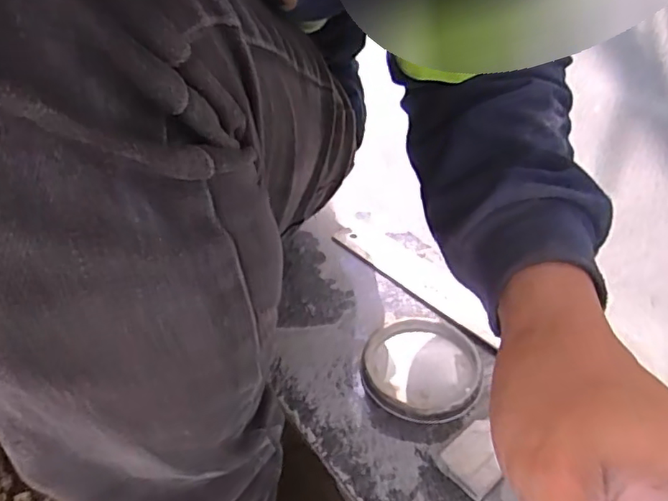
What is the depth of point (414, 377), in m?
0.418
